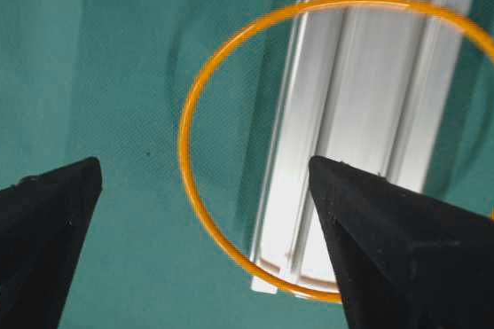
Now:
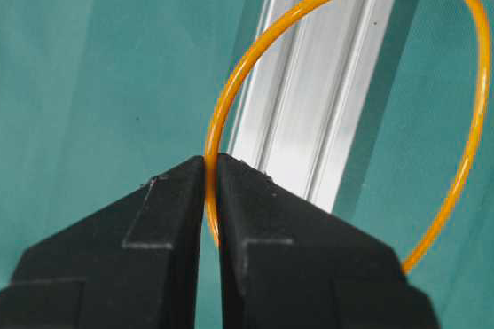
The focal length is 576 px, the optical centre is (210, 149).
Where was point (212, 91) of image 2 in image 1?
[237, 117]
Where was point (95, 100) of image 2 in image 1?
[94, 136]
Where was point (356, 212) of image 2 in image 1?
hidden
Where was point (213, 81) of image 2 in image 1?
[237, 104]
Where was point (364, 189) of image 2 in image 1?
hidden
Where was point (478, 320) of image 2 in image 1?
out of view
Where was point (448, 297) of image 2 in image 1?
out of view
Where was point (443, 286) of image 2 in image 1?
out of view
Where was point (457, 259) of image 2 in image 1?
out of view
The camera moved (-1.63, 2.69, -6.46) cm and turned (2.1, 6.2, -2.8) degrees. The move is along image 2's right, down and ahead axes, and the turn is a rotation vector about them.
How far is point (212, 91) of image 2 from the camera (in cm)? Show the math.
In image 1: (237, 117)
Lens distortion: small
Without the rotation = (237, 117) rotated by (-2.1, -6.2, 2.8) degrees = (176, 138)
Disparity in y = 138 - 91 = 47 px
Pixels from centre = 138 - 149 = -11 px
Depth = (focal length * move down - pixels from centre * move ahead) / disparity = (576 * 2.69 - (-11) * (-6.46)) / 47 = (1549.44 - 71.06) / 47 = 1478.38 / 47 = 31.5 cm
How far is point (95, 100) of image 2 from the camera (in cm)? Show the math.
In image 1: (94, 136)
Lens distortion: small
Without the rotation = (94, 136) rotated by (-2.1, -6.2, 2.8) degrees = (28, 150)
Disparity in x = 28 - 95 = -67 px
Pixels from centre = 28 - 210 = -182 px
Depth = (focal length * move right - pixels from centre * move ahead) / disparity = (576 * (-1.63) - (-182) * (-6.46)) / (-67) = (-938.88 - 1175.72) / (-67) = -2114.6 / (-67) = 31.6 cm
